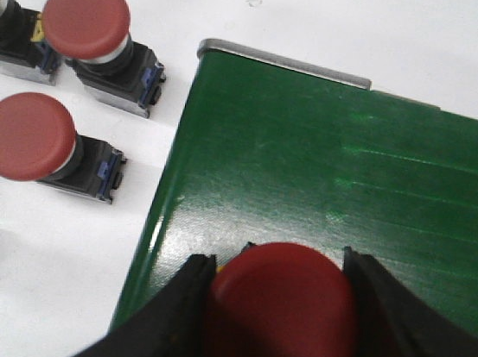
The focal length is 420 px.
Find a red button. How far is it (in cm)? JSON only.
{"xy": [37, 127], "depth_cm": 17.5}
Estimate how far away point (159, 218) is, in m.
0.178
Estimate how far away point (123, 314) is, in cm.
16.9
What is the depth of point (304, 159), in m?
0.184
